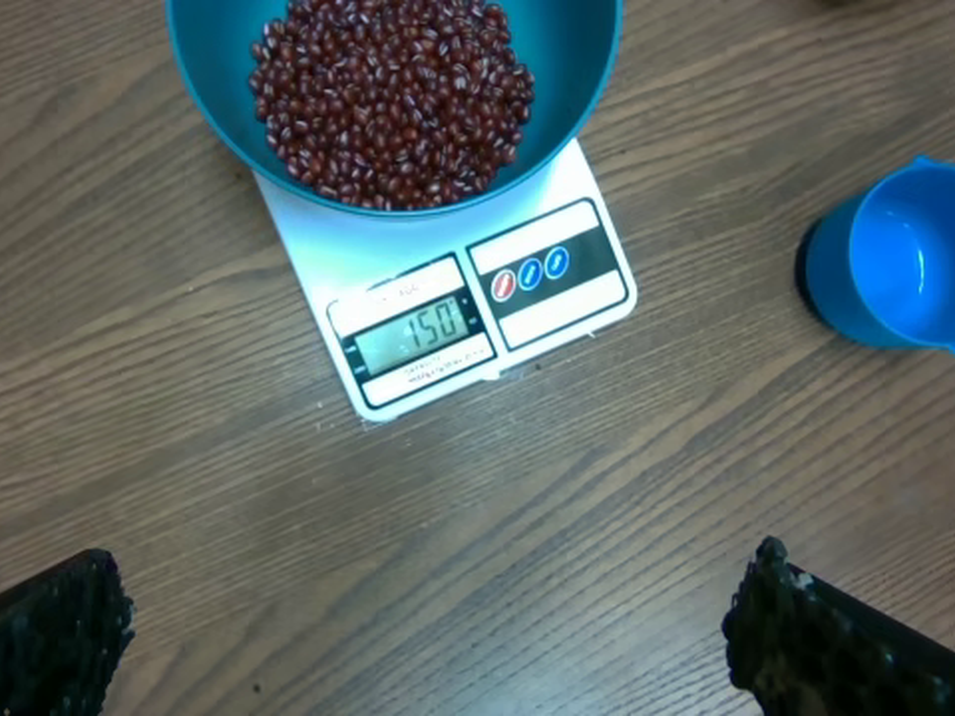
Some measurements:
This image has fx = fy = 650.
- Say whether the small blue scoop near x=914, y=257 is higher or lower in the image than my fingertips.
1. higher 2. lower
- 1. higher
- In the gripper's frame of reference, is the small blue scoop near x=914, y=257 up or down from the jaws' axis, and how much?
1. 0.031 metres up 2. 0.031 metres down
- 2. 0.031 metres down
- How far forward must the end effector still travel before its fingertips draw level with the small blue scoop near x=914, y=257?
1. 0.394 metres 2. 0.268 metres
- 2. 0.268 metres
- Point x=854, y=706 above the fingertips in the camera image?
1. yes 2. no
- 2. no
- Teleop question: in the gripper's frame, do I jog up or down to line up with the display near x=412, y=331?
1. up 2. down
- 2. down
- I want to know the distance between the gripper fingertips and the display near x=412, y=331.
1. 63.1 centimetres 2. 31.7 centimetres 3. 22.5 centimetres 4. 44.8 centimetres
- 3. 22.5 centimetres
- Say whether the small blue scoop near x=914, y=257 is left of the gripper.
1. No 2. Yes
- 1. No
